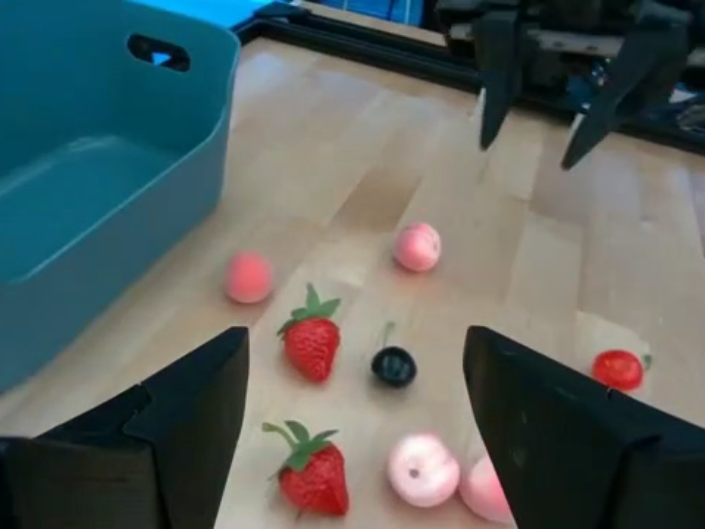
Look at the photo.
the point at column 517, row 409 distance from viewpoint: 8.3 cm
range to the point at column 246, row 80: 54.0 cm
the point at column 253, row 155 behind the point at column 243, row 213 (depth): 6.0 cm
the point at column 395, row 431 observed depth: 25.8 cm
point-to-point distance the point at column 131, row 153–the point at column 517, row 409: 40.9 cm
d(the point at column 253, row 155, the point at column 243, row 213): 8.5 cm
